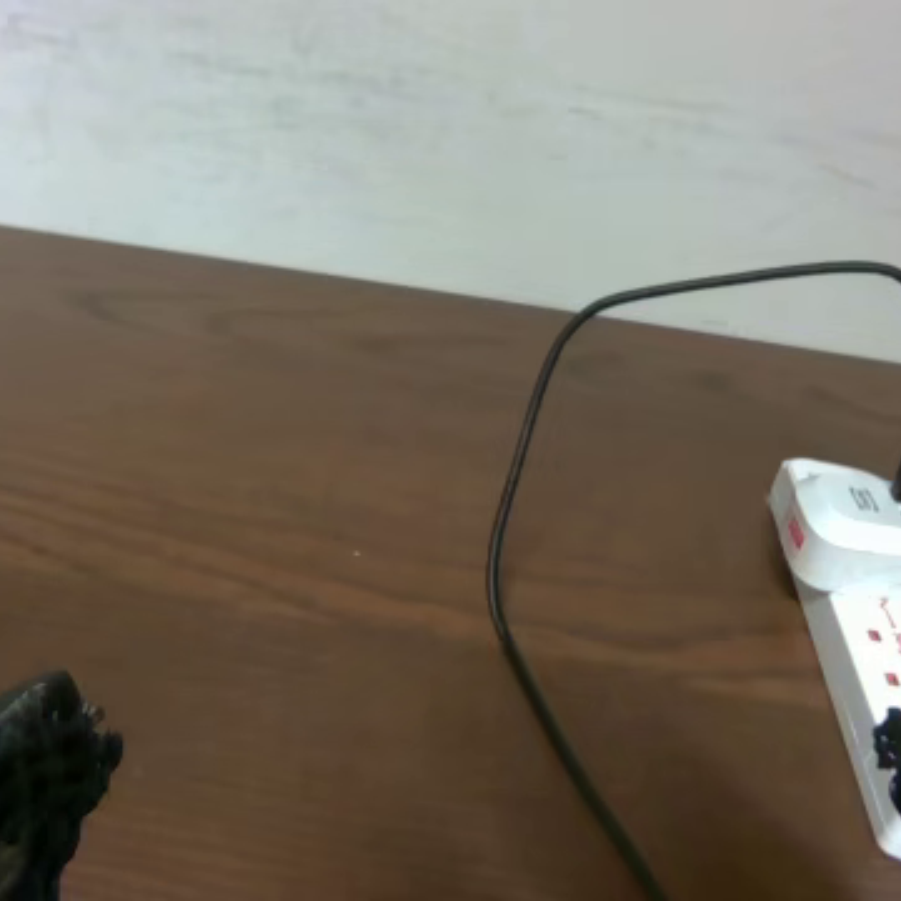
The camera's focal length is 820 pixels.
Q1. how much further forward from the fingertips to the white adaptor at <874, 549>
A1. 217 millimeters.

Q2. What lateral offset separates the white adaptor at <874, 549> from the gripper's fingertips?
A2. Right 162 millimeters.

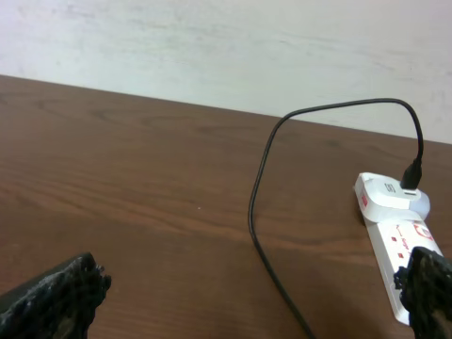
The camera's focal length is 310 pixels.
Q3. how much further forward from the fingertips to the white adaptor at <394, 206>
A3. 217 millimeters.

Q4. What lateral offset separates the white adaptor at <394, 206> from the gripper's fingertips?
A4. Right 162 millimeters.

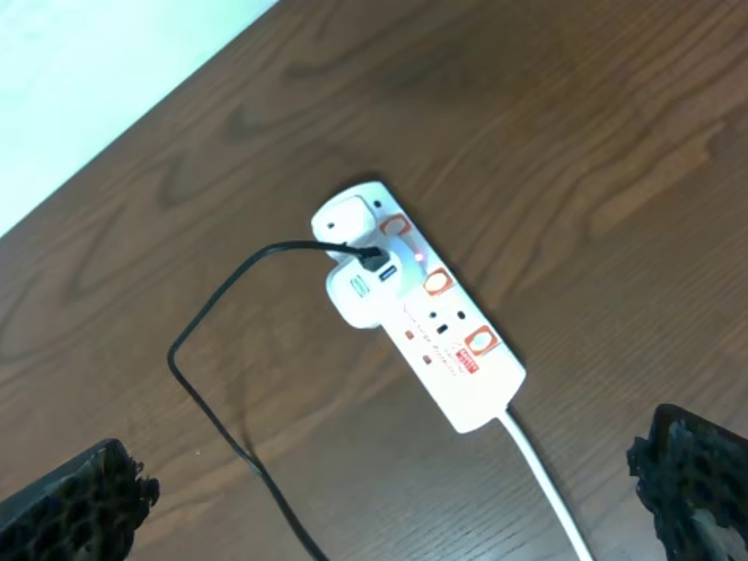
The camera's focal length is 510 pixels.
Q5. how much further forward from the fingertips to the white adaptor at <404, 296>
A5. 253 millimeters.

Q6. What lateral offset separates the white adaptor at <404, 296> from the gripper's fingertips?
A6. Right 22 millimeters.

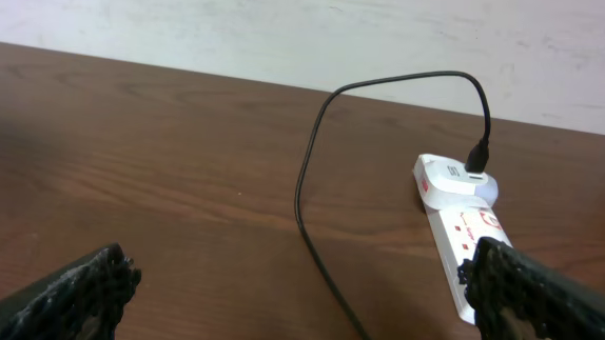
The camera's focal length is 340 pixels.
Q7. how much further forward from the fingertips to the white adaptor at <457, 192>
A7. 217 millimeters.

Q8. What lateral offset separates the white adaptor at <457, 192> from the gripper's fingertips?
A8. Right 162 millimeters.

